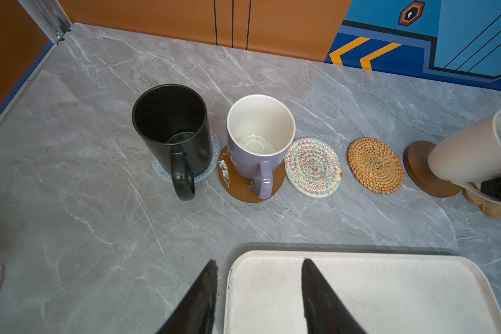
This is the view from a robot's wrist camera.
Prompt: how far is the black mug near (169, 113) off the gripper centerline, left or right?
A: 12cm right
B: 12cm left
Response: B: 12cm left

Prompt: Euclidean distance, fingertips → the whitish woven coaster near (312, 162)?
A: 113cm
B: 236cm
C: 26cm
D: 54cm
Response: C: 26cm

Prompt: what's the in-plane offset to the lavender mug near (260, 122) from the tool tip's line
Measure in centimetres. A rough figure will do.
Response: 0cm right and 1cm up.

Prompt: From the tips of the fingers, how far forward along the approach axis is the lavender mug near (260, 122)?
A: 6cm
B: 3cm
C: 11cm
D: 22cm
Response: D: 22cm

Prompt: In the direction the fingers point, how far is the black mug near (169, 113) ahead of the jaws?
A: 51cm
B: 81cm
C: 21cm
D: 32cm
Response: C: 21cm

Prompt: Where does the bare woven round near (375, 165) sit, left or right, with respect to the gripper?
A: left
B: right
Response: B: right

Prompt: Would moving the gripper 15cm in its pointing direction leave it still before the bare woven round near (375, 165)?
A: No
B: Yes
Response: B: Yes

